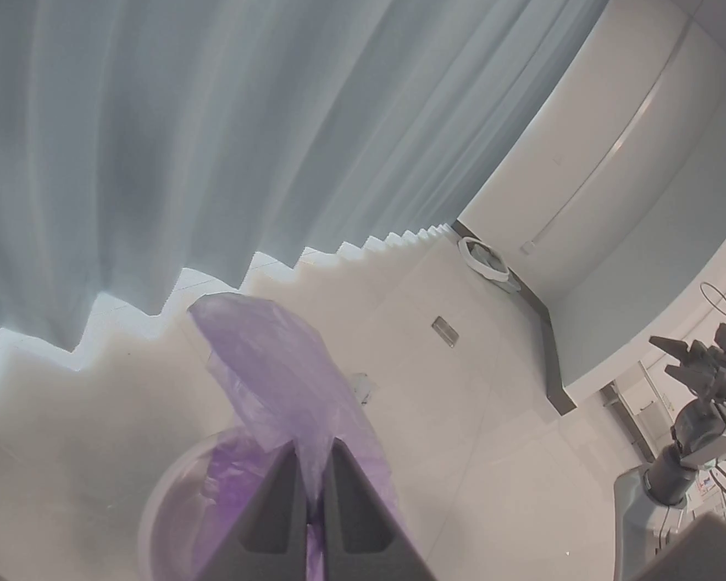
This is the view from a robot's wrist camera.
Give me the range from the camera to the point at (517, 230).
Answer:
approximately 205 cm
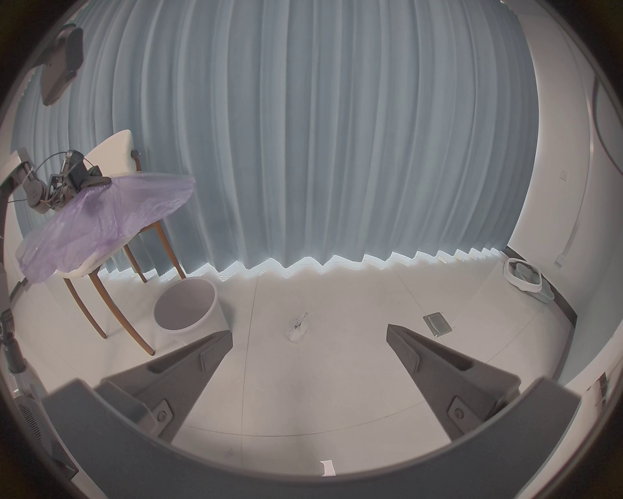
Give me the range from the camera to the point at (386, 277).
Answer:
approximately 83 cm
